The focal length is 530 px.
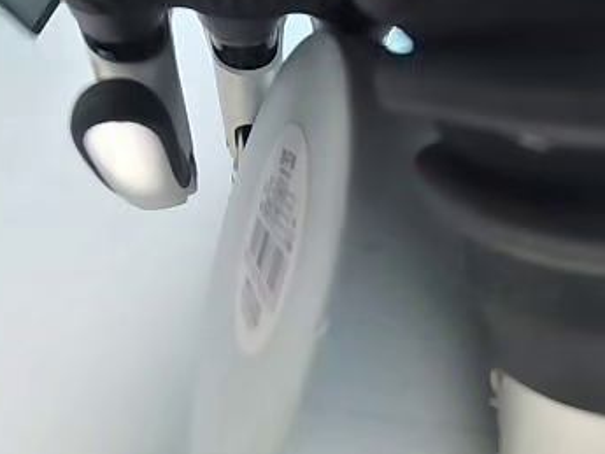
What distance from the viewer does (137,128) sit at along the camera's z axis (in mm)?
131

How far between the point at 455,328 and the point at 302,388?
0.076 ft

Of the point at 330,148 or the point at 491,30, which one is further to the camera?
the point at 330,148

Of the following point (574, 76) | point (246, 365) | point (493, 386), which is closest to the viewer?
point (574, 76)

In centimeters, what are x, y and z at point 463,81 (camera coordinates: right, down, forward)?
(1.6, -1.5, 5.2)

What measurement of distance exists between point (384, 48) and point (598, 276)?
0.166 ft

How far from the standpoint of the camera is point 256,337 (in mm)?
93

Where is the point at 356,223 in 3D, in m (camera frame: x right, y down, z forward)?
(0.008, -0.001, 0.074)

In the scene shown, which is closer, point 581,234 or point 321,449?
point 581,234

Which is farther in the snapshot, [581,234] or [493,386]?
[493,386]

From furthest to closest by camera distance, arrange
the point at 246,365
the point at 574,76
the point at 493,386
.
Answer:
the point at 246,365 → the point at 493,386 → the point at 574,76

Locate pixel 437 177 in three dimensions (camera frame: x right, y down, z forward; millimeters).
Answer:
(16, -6, 63)

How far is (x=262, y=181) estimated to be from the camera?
105mm

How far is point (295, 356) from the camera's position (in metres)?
0.078

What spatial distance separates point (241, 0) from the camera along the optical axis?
9.0cm

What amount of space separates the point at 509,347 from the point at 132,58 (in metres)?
0.101

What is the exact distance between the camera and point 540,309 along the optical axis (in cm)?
5.9

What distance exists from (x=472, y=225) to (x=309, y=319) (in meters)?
0.028

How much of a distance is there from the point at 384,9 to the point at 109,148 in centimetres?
9.2

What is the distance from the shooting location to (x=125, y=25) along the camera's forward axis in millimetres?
111

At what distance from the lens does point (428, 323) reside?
74 mm

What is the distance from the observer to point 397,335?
0.074 metres

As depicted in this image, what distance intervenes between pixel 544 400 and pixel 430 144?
1.41 inches
